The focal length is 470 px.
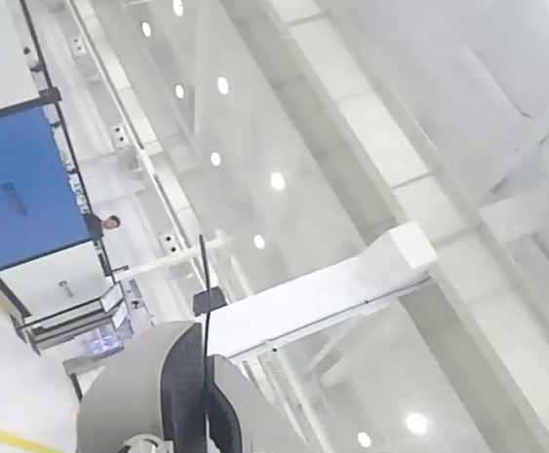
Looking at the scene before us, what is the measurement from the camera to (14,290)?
10.548 feet

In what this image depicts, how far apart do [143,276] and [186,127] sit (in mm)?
2015

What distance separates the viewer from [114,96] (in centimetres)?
607.8

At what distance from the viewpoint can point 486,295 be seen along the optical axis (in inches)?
125.05

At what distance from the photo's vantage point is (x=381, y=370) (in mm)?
4290

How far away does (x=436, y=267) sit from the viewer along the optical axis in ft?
10.748

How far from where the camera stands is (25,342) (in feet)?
10.821

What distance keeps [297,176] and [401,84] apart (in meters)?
1.359

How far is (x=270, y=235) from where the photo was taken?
5498 mm

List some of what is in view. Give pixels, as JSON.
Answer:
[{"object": "zip tie", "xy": [205, 276]}]

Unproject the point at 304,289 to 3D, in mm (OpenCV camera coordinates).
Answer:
(227, 477, 3344)

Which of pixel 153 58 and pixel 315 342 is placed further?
pixel 153 58

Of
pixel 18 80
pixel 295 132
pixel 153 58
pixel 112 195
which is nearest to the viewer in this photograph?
pixel 18 80

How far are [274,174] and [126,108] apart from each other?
2.256 metres

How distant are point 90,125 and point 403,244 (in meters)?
4.411

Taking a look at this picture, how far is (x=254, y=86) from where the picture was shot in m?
5.224

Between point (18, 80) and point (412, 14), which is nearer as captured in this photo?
point (18, 80)

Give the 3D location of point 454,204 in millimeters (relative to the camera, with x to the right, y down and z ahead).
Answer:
(1267, -111, 3557)
